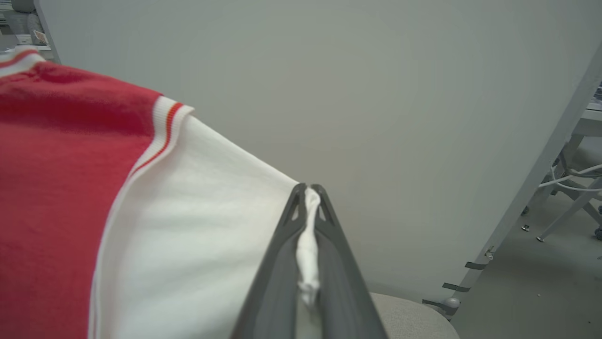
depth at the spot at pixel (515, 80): 36.5 centimetres
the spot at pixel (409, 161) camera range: 48.0 centimetres
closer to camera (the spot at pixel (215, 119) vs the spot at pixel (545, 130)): The spot at pixel (545, 130)
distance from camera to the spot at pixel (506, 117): 39.5 centimetres
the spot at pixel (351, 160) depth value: 51.5 centimetres
